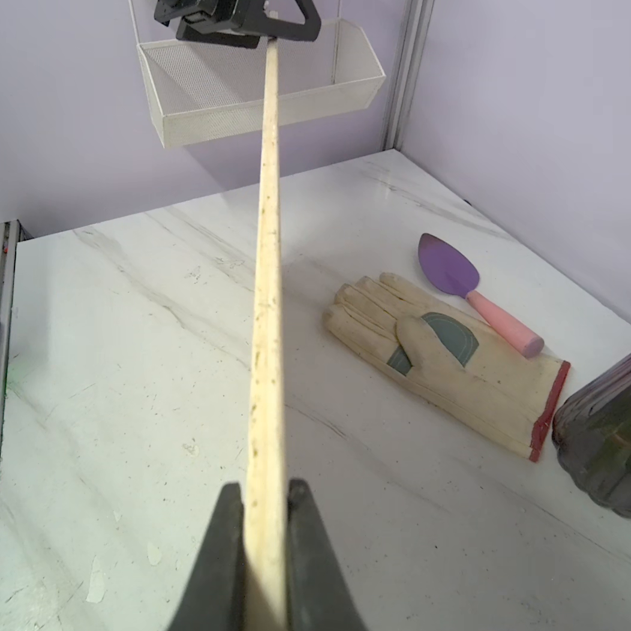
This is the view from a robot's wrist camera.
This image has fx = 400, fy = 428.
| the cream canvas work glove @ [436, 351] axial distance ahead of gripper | 30.2 centimetres |
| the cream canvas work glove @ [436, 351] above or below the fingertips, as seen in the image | above |
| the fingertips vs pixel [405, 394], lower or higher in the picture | lower |
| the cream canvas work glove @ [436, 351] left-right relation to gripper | right |
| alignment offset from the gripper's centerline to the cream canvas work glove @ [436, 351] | right 19.2 centimetres and down 18.1 centimetres |
